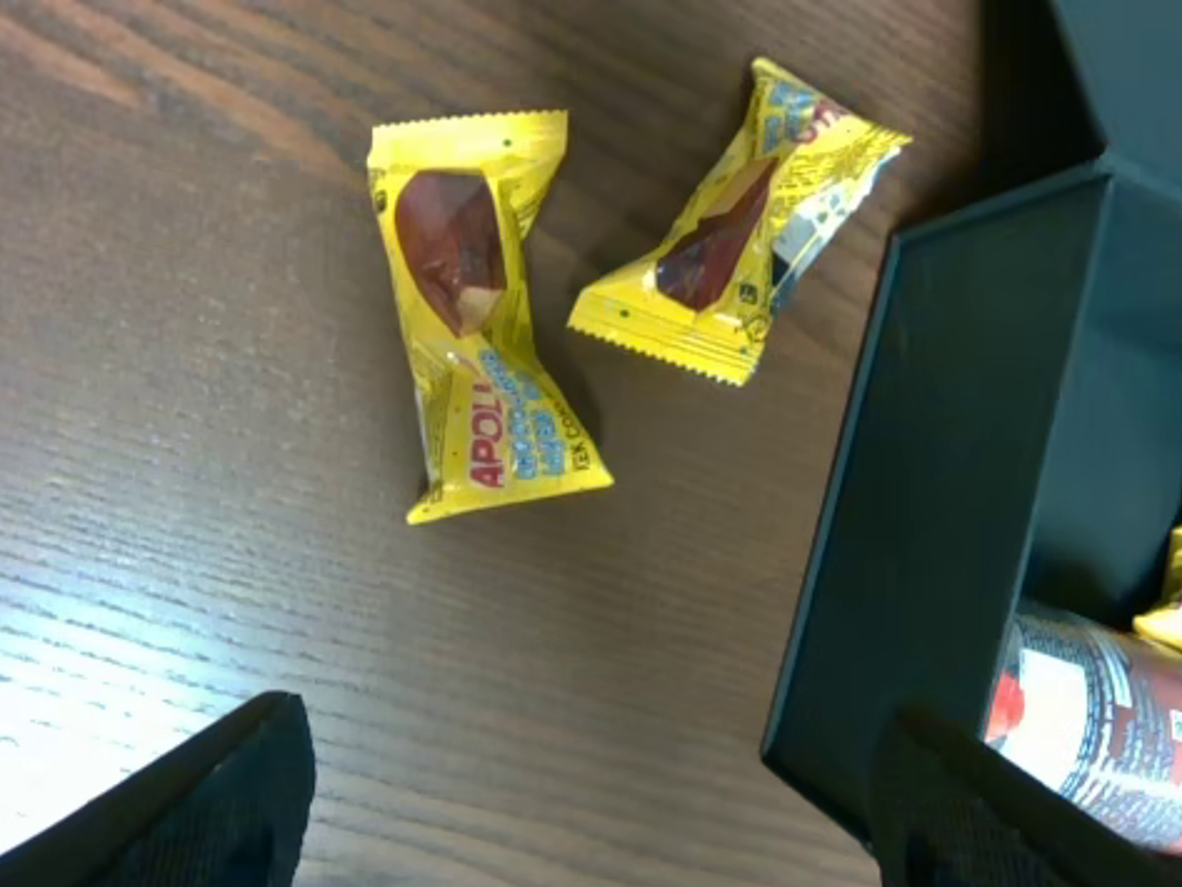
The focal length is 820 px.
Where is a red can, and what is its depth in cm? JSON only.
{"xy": [1115, 715], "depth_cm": 21.6}
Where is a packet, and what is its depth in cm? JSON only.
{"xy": [461, 171], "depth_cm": 20.7}
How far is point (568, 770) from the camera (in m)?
0.243
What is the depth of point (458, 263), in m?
0.203
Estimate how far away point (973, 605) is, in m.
0.202
